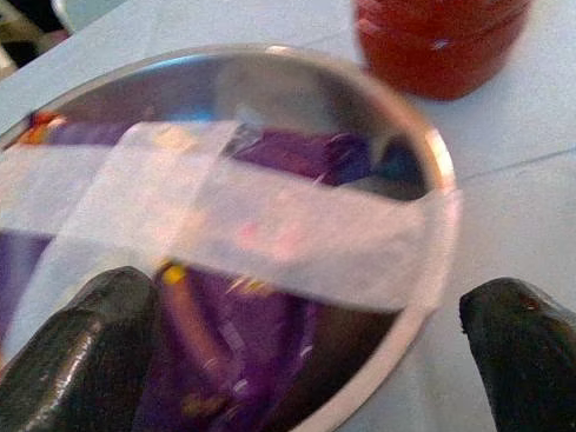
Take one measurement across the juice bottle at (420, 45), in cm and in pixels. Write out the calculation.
True span ≈ 5.4 cm
Opposite edges: (362, 45), (511, 45)
Apparent span = 511 − 362 = 149 px
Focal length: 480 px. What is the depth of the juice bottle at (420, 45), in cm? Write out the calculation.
Distance from the camera = focal length × true span / apparent span = 480 × 5.4 / 149 = 17.4 cm
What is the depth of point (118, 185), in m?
0.140
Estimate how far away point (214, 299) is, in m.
0.116
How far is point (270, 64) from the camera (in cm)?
17.1
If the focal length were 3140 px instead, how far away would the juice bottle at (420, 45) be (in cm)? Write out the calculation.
Distance from the camera = focal length × true span / apparent span = 3140 × 5.4 / 149 = 113.8 cm
